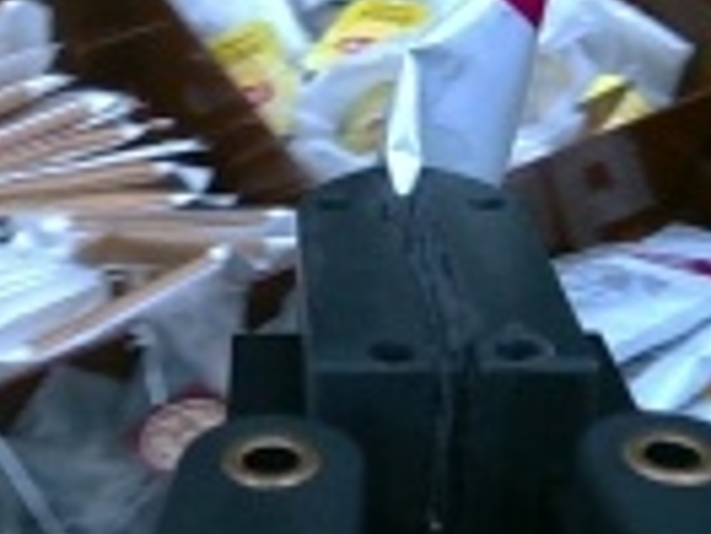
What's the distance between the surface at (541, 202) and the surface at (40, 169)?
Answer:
Straight line: 122 millimetres.
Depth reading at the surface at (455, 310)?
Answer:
88 millimetres from the camera.
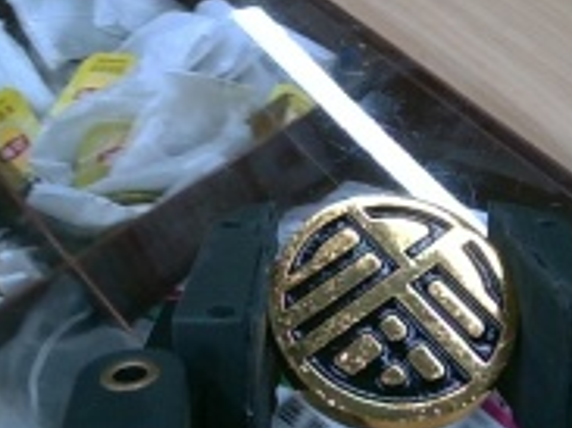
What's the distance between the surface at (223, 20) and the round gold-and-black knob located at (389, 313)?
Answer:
Straight line: 190 millimetres.
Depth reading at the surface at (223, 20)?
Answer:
254 millimetres from the camera.
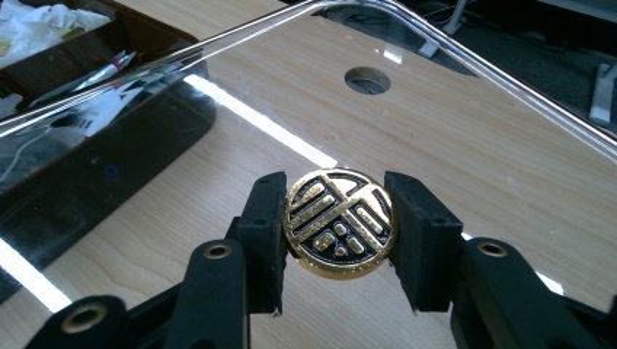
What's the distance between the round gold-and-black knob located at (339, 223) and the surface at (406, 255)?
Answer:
Straight line: 20 millimetres.
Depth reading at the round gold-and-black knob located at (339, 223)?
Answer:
89 millimetres from the camera.
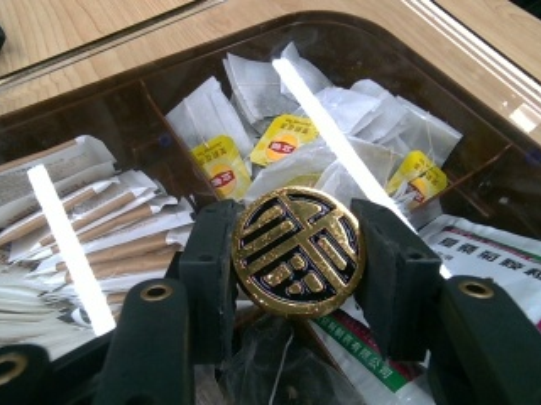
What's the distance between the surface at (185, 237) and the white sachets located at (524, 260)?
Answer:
Straight line: 138 millimetres.
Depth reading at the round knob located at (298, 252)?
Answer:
90 millimetres from the camera.
